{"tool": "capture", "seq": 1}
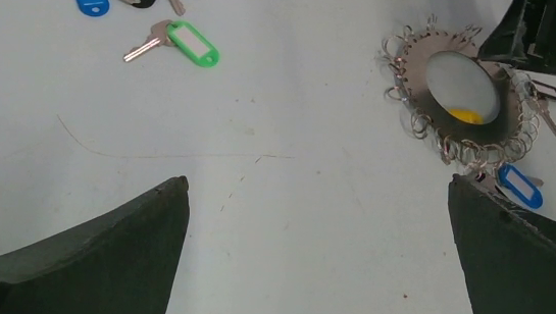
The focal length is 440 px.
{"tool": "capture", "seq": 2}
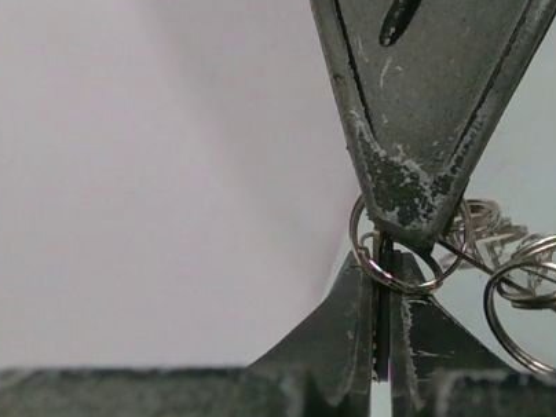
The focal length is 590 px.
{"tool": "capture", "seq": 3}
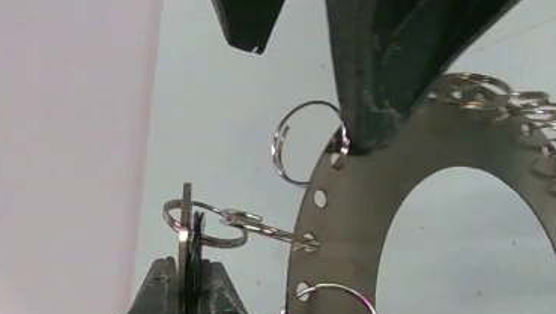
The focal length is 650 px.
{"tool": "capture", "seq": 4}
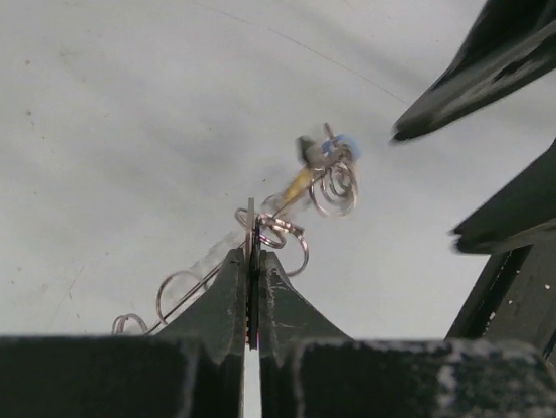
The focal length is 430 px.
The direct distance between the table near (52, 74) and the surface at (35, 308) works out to 0.21 m.
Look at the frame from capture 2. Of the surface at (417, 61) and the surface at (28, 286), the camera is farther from the surface at (28, 286).
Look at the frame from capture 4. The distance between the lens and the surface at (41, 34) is 0.38 m.
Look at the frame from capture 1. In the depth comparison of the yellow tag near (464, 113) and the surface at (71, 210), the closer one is the surface at (71, 210).
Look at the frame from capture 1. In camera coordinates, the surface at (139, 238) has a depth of 0.11 m.
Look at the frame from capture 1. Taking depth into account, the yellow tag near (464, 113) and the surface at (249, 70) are 0.20 m apart.
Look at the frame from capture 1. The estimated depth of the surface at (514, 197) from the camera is 0.37 m.
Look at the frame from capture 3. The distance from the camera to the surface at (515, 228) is 0.39 m.
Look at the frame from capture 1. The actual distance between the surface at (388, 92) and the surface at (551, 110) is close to 0.19 m.
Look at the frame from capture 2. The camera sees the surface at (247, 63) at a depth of 0.72 m.
